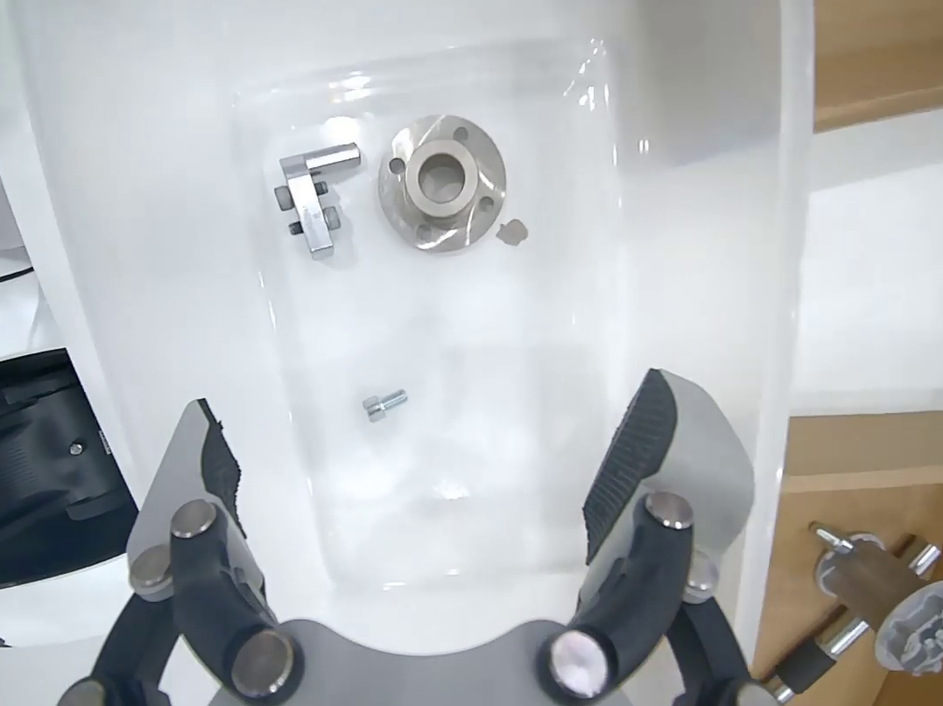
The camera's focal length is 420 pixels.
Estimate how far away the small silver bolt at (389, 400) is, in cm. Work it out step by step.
True size ≈ 2.3 cm
Endpoints: (366, 413), (405, 393)
Size in the image = sqrt((405 - 366)^2 + (413 - 393)^2) = 44 px
Depth = focal length * true size / size in the image = 420 * 2.3 / 44 = 22.0 cm
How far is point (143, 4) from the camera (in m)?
0.176
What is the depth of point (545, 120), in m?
0.183
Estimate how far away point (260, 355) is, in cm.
21.7
